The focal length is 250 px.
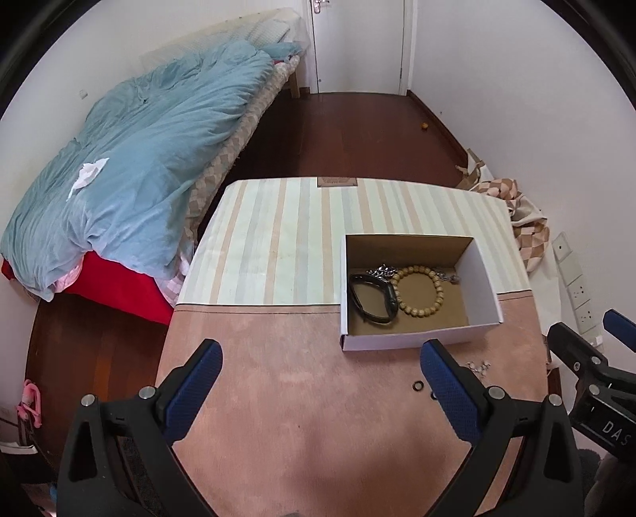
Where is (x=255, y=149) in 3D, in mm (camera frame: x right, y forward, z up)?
(-393, 1339, 743)

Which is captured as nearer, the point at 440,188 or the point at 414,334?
the point at 414,334

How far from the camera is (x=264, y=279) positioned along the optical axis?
0.337 metres

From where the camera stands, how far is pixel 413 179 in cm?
112.3

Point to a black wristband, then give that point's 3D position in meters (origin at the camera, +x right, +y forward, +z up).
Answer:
(373,297), at (0.069, 0.311, -0.036)

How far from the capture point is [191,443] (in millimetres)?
216

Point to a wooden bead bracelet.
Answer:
[420,290]

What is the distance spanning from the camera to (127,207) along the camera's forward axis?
296 mm

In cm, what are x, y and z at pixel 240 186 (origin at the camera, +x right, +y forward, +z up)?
(-16.0, 45.4, 16.8)

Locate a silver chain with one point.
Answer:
(382,271)

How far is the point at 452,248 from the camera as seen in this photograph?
29.1cm

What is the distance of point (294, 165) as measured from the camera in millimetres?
1212

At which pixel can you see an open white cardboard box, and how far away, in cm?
(482, 273), 25.1 cm

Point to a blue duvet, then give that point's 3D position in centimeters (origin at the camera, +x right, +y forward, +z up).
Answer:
(130, 174), at (-32.3, 30.1, 16.3)

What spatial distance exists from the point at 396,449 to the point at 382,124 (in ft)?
5.862

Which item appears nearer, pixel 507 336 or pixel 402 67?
pixel 507 336

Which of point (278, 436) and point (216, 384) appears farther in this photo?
point (216, 384)

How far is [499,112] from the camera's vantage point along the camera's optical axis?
28.59 inches

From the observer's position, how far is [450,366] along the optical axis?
0.082m

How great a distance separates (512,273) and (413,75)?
2290 millimetres

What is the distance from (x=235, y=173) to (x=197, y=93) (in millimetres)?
685

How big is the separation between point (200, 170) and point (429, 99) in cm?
189.7
